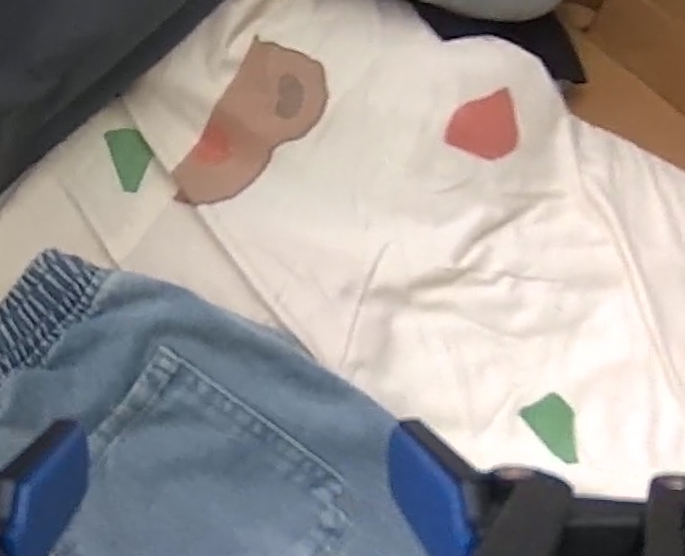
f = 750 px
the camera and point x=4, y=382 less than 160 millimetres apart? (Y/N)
N
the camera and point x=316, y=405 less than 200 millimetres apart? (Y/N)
N
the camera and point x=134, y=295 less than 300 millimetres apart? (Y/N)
N
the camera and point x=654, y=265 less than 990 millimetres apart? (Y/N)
Y
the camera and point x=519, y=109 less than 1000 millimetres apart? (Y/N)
Y
